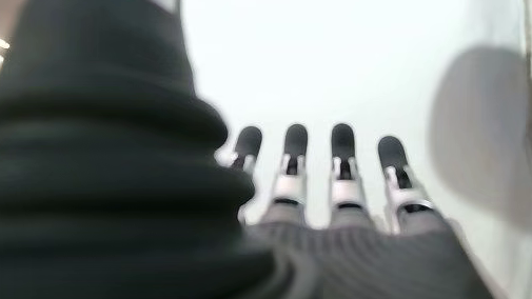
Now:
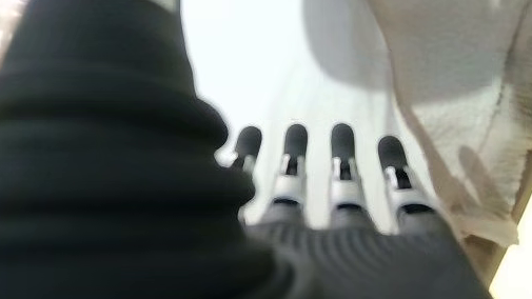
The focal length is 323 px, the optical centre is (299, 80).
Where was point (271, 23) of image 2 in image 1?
[393, 127]
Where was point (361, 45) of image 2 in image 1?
[505, 200]
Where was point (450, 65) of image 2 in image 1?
out of view
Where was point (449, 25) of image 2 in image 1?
out of view
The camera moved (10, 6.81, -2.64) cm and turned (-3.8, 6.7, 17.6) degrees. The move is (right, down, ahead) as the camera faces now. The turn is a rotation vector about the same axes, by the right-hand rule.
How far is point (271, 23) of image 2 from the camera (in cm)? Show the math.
In image 1: (393, 127)
Lens distortion: small
Corrected for the turn = (393, 127) rotated by (3.8, -6.7, -17.6) degrees = (360, 81)
Disparity in x = 360 - 271 = 89 px
Pixels from centre = 360 - 299 = 61 px
Depth = (focal length × move right - pixels from centre × move ahead) / disparity = (323 × 10 - 61 × (-2.64)) / 89 = (3230 - (-161.04)) / 89 = 3391.04 / 89 = 38.1 cm
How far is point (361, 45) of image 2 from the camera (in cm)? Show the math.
In image 1: (505, 200)
Lens distortion: too large to triangulate
Depth ≈ 33.9 cm
